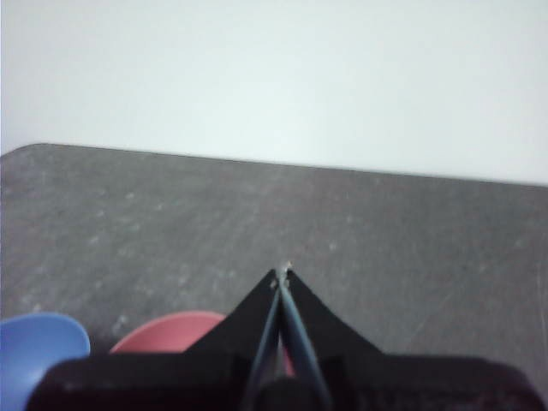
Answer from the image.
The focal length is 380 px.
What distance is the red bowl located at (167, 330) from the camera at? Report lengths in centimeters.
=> About 39.1 cm
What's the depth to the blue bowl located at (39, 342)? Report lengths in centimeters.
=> About 41.6 cm
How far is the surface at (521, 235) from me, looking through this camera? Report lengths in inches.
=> About 23.8 in
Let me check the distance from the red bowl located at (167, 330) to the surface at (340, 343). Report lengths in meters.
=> About 0.347 m
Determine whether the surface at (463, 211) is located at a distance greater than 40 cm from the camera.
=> Yes
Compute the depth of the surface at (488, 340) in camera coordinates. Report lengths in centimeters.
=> About 44.3 cm
